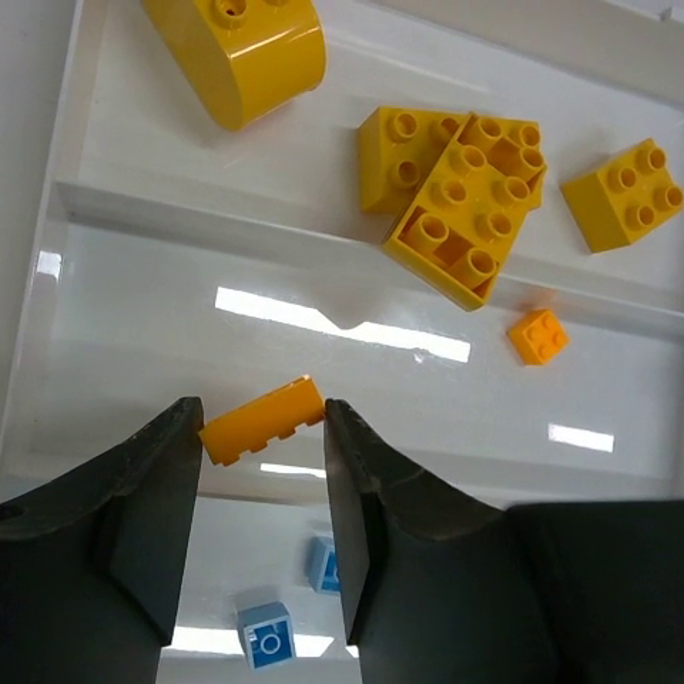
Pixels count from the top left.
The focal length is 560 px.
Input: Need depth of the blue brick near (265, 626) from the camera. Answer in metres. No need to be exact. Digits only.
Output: 0.18
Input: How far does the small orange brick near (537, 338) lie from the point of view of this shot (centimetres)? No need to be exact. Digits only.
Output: 21
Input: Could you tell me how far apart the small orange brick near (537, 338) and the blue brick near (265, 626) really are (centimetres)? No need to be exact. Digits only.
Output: 14
